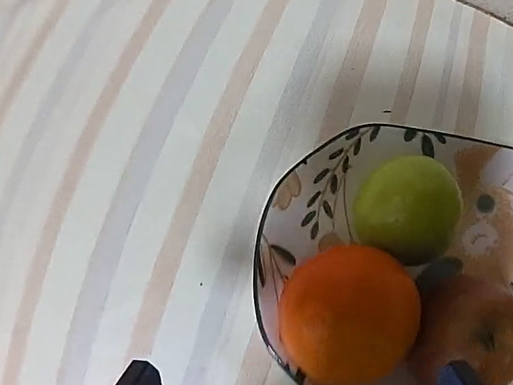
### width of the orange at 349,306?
Somewhere near 62 mm.

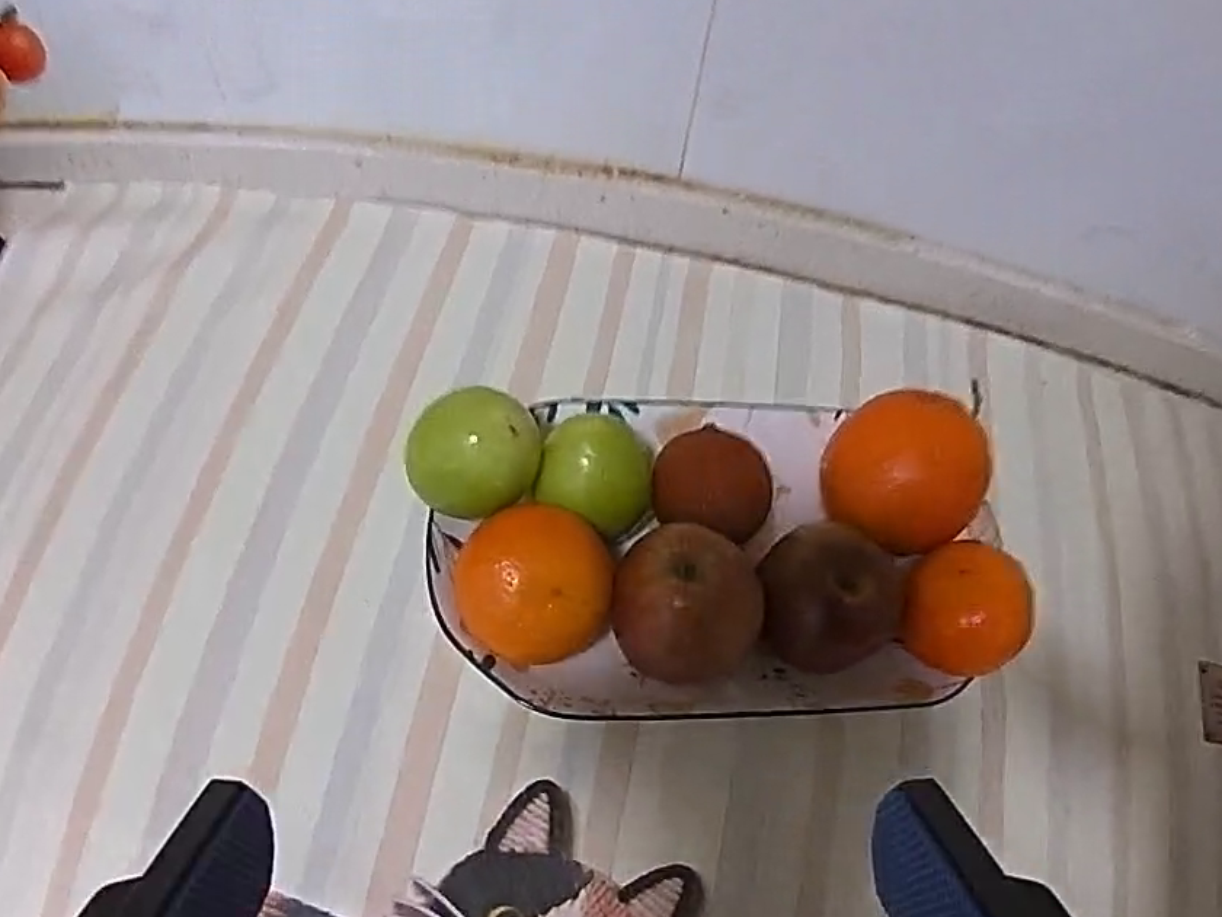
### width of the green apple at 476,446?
Somewhere near 56 mm.

